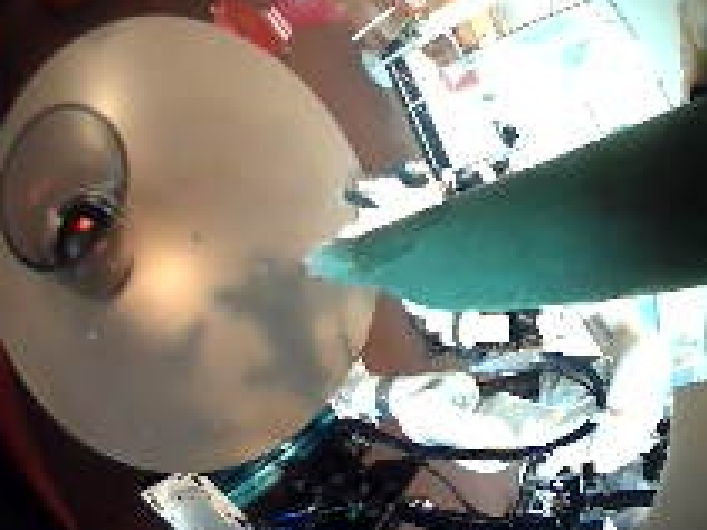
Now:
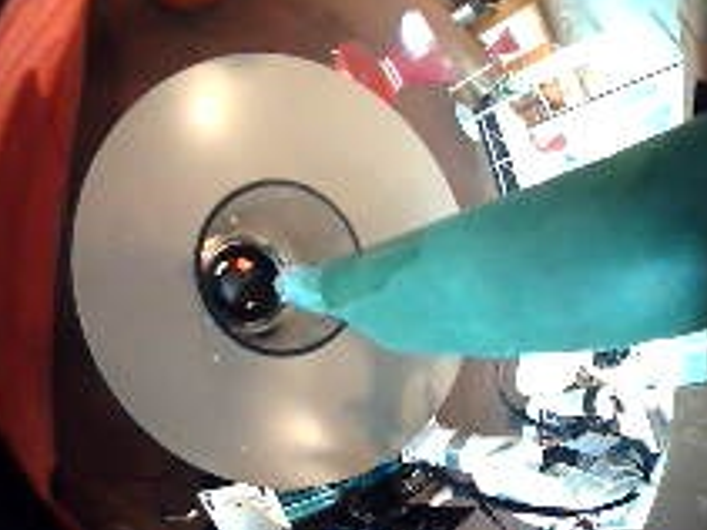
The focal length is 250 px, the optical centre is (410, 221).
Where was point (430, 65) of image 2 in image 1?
[323, 10]
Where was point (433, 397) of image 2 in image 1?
[351, 346]
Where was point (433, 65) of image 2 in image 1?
[326, 10]
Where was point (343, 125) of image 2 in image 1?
[203, 72]
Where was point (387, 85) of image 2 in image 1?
[274, 36]
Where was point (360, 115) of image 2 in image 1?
[223, 59]
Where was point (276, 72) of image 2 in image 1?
[134, 36]
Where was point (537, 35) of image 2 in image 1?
out of view
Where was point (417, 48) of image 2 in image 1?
out of view
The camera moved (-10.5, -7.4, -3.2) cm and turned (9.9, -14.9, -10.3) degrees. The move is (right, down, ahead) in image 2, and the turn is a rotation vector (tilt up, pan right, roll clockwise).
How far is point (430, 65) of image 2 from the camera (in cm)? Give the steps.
Match in image 1: (323, 10)
Lens distortion: too large to triangulate
Depth ≈ 127.2 cm
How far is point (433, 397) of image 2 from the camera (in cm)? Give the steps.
Match in image 1: (351, 346)
Lens distortion: too large to triangulate
Depth ≈ 51.7 cm
